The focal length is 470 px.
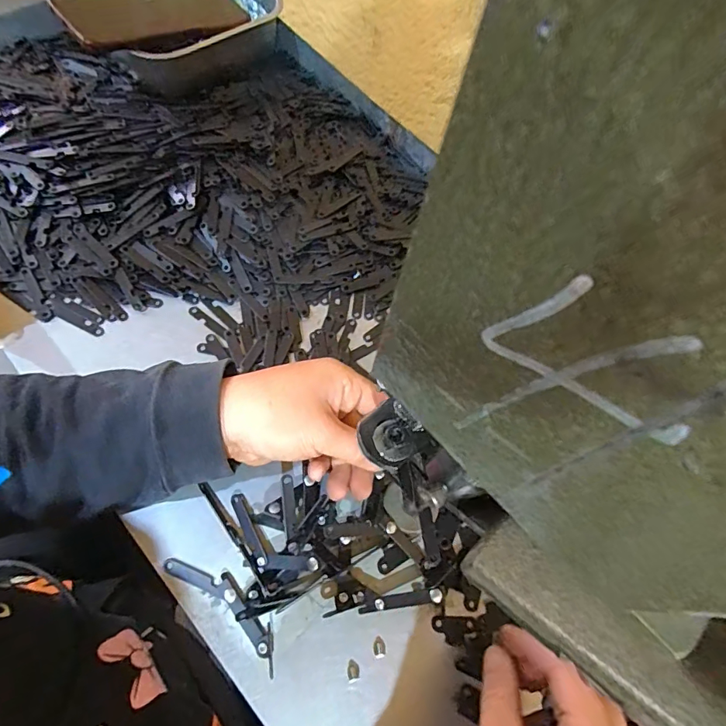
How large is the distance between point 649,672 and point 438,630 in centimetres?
21.0

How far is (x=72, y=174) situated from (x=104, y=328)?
14.6 cm

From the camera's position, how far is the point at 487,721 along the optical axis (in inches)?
9.30

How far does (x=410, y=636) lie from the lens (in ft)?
0.99

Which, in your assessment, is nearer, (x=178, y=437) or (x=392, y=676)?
(x=178, y=437)

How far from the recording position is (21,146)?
0.40 m

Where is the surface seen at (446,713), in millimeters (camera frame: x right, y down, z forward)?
(52, 217, 288)

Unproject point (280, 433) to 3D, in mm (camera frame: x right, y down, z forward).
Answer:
(-47, 40, 264)

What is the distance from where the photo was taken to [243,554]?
31.1cm

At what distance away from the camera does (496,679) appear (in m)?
0.25

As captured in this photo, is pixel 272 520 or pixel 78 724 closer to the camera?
pixel 78 724

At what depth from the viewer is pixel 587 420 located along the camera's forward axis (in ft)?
0.24

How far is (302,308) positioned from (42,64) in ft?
1.17

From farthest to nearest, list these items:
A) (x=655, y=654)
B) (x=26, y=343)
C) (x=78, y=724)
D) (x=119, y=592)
1. (x=119, y=592)
2. (x=26, y=343)
3. (x=78, y=724)
4. (x=655, y=654)

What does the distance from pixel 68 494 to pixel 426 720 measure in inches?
9.99

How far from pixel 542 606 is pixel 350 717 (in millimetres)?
200

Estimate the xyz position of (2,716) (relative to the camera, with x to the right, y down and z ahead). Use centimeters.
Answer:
(-16.7, 16.4, 21.5)

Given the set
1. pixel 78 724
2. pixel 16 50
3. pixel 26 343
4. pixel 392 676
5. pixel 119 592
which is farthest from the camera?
pixel 16 50

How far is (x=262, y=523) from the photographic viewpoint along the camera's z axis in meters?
0.32

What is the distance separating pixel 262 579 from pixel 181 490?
84mm

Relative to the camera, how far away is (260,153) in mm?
433

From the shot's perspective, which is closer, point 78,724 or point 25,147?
point 78,724

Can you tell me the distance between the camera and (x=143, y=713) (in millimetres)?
282
